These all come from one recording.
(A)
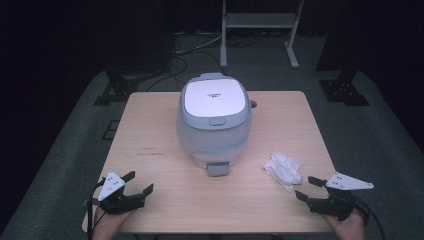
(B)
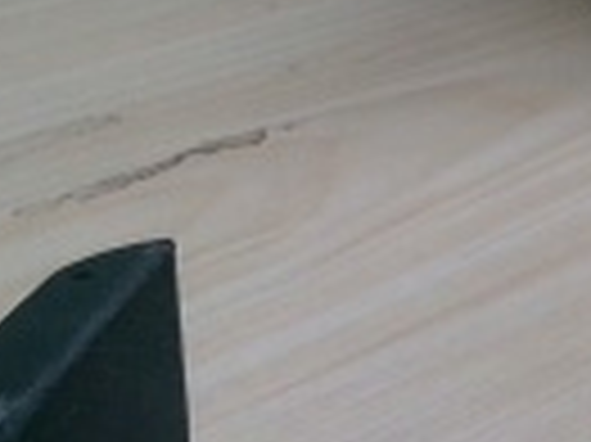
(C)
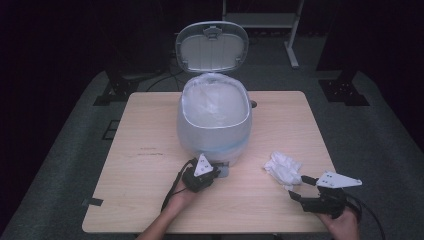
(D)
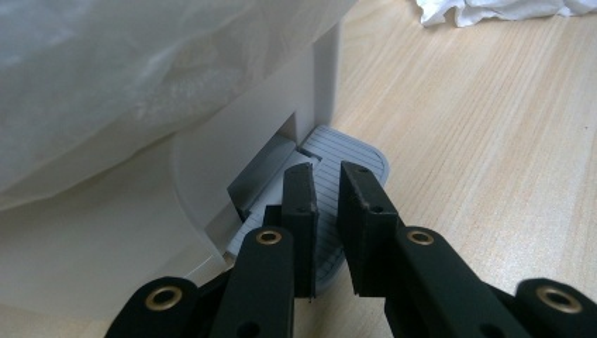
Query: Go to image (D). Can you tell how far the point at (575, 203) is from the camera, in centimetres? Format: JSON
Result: {"answer_cm": 11.9}
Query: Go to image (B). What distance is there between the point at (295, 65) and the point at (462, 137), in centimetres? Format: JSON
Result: {"answer_cm": 5.5}
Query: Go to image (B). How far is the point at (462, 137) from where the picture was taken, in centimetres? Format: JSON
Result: {"answer_cm": 24.6}
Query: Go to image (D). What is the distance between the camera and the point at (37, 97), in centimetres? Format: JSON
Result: {"answer_cm": 2.9}
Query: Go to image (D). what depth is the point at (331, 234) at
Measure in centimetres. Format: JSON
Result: {"answer_cm": 9.9}
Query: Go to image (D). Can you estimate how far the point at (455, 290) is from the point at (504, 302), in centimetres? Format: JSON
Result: {"answer_cm": 1.1}
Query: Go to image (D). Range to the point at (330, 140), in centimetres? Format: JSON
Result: {"answer_cm": 13.4}
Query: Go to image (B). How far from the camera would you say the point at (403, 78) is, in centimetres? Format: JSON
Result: {"answer_cm": 26.5}
